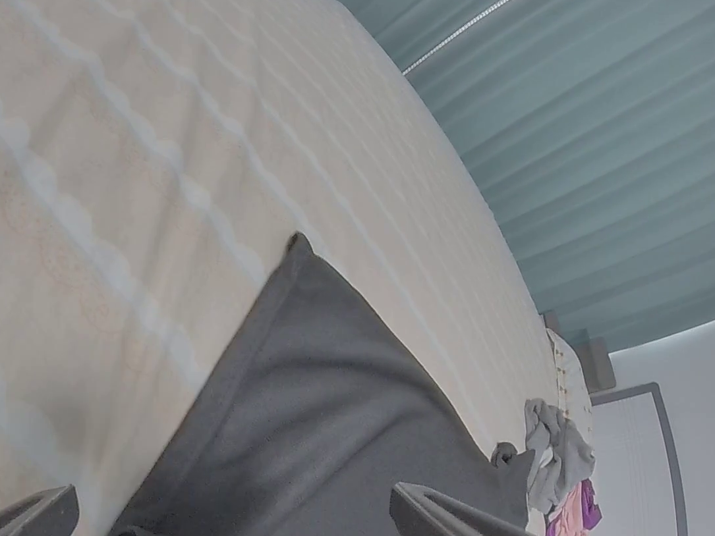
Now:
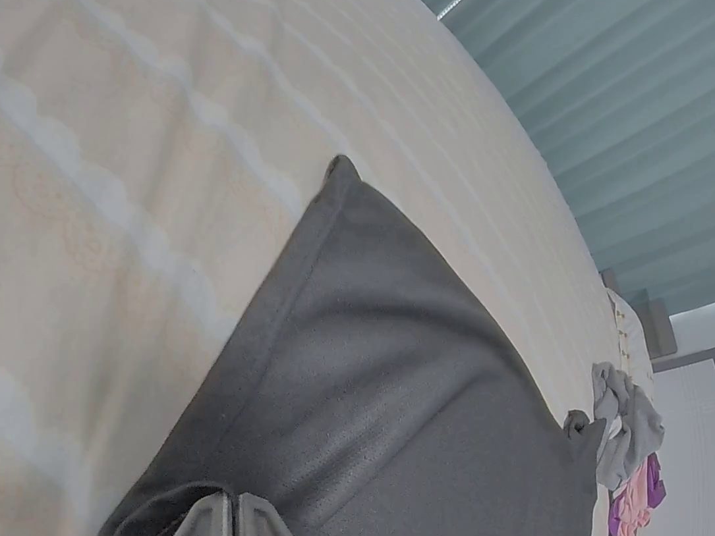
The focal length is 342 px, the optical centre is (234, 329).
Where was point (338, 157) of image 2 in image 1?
[296, 235]
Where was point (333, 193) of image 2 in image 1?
[290, 268]
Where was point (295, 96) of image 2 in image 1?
[266, 177]
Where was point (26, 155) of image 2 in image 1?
[49, 228]
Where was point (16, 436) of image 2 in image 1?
[43, 458]
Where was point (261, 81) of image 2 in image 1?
[239, 163]
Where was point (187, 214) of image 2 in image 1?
[175, 286]
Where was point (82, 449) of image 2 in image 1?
[93, 469]
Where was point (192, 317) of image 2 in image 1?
[176, 370]
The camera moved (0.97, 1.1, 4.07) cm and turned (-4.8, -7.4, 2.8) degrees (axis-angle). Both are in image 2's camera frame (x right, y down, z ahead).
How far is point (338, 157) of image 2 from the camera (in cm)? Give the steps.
In image 1: (296, 235)
Lens distortion: too large to triangulate
Depth by eye ≈ 18.8 cm
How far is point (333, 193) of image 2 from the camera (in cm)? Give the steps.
In image 1: (290, 268)
Lens distortion: too large to triangulate
Depth by eye ≈ 17.6 cm
